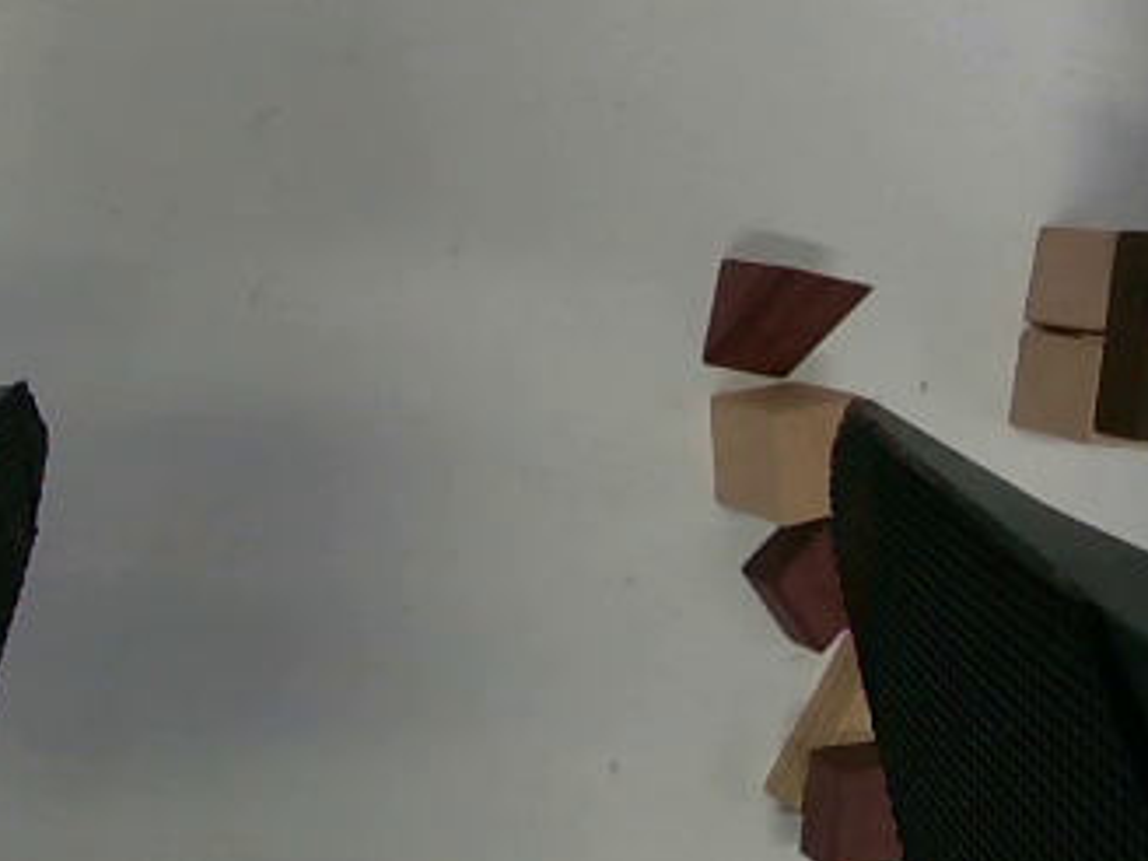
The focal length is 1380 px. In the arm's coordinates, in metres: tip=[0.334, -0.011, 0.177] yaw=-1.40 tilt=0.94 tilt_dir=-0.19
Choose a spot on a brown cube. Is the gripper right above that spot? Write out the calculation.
Brown cube: pixel (848, 834)
Going straight down, the gripper lands at: (125, 311)
Gap right in the image: about 0.187 m
Gap up in the image: about -0.144 m
Image right, in the arm's axes = (cos(yaw), sin(yaw)) = (cos(-1.40), sin(-1.40)) = (0.170, -0.985)
Image up, in the arm's axes = (-sin(yaw), cos(yaw)) = (0.985, 0.170)
Move = gap right * image right + gap up * image up = 0.187 * (0.170, -0.985) + (-0.144) * (0.985, 0.170) = (-0.110, -0.209) m
New position = tip + move = (0.334, -0.011) + (-0.110, -0.209) = (0.224, -0.220) m
Distance to move = sqrt((-0.110)^2 + (-0.209)^2) = 0.236 m
Lined up (within 0.02 m)? 0.236 >= 0.02, so no
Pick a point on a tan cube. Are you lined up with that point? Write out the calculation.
Tan cube: pixel (771, 432)
Going straight down, the gripper lands at: (125, 311)
Gap right in the image: about 0.158 m
Gap up in the image: about -0.032 m
Image right, in the arm's axes = (cos(yaw), sin(yaw)) = (cos(-1.40), sin(-1.40)) = (0.170, -0.985)
Image up, in the arm's axes = (-sin(yaw), cos(yaw)) = (0.985, 0.170)
Move = gap right * image right + gap up * image up = 0.158 * (0.170, -0.985) + (-0.032) * (0.985, 0.170) = (-0.005, -0.161) m
New position = tip + move = (0.334, -0.011) + (-0.005, -0.161) = (0.329, -0.172) m
Distance to move = sqrt((-0.005)^2 + (-0.161)^2) = 0.161 m
Lined up (within 0.02 m)? 0.161 >= 0.02, so no
